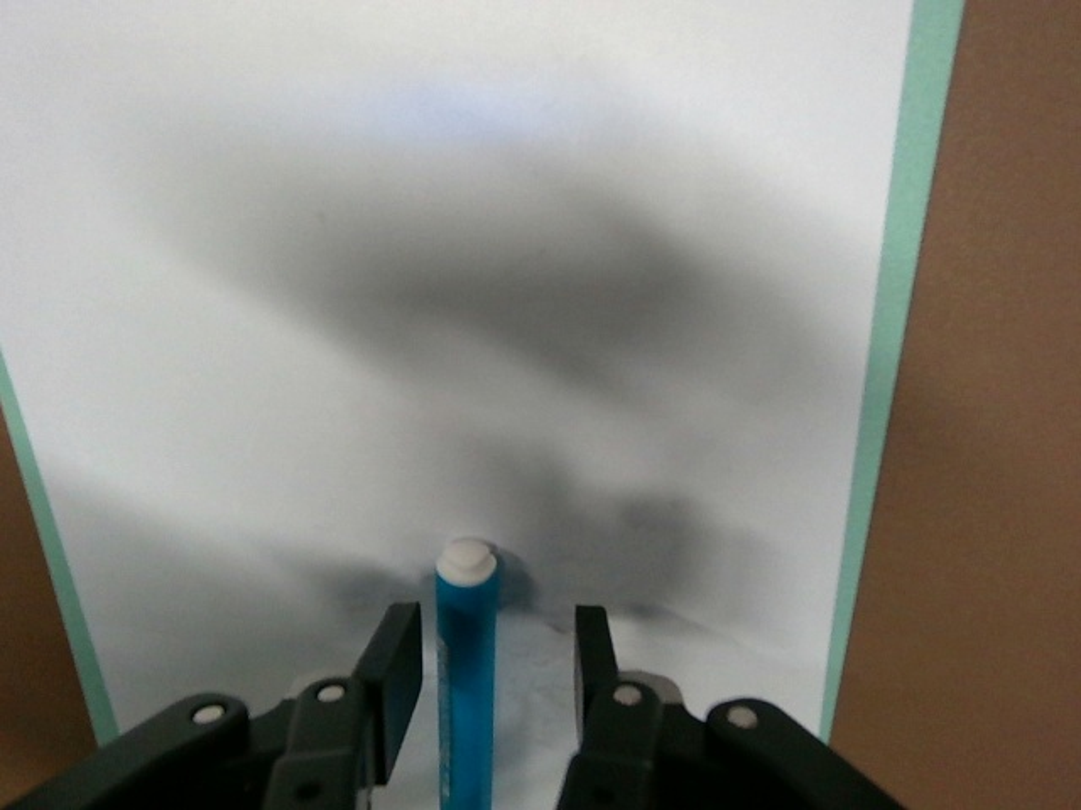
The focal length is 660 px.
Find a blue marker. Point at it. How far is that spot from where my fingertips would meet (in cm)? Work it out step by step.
Where the fingertips would meet: pixel (501, 645), depth ≈ 16.4 cm
Blue marker: pixel (467, 569), depth ≈ 16.1 cm
Ahead = object depth − fingertip depth = 16.1 − 16.4 = -0.3 cm
Right of the fingertips ≈ -0.8 cm
Down from the fingertips ≈ -2.0 cm
Distance = √(ahead² + right² + down²) = √((-0.3)² + (-0.8)² + (-2.0)²) = 2.2 cm
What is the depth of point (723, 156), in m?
0.14
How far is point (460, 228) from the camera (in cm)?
14.6
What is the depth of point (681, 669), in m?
0.18
